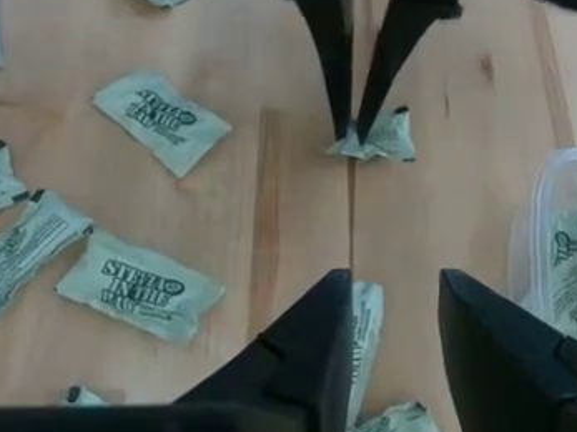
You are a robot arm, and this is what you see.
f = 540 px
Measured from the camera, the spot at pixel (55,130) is 10.1 inches away.
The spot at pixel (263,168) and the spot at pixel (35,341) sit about 4.6 inches from each other.
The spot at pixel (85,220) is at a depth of 9.2 inches.
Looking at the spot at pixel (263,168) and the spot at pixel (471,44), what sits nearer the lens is the spot at pixel (263,168).
